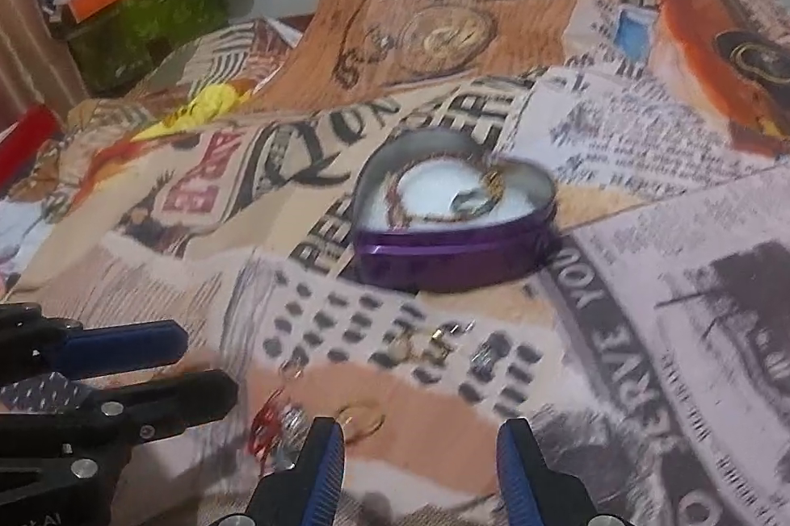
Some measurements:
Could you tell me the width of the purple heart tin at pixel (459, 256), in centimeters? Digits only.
9.4
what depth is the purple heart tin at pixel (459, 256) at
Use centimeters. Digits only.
21.8
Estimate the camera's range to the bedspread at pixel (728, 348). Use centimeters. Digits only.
18.1
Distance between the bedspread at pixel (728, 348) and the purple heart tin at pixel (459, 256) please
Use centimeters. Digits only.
12.5
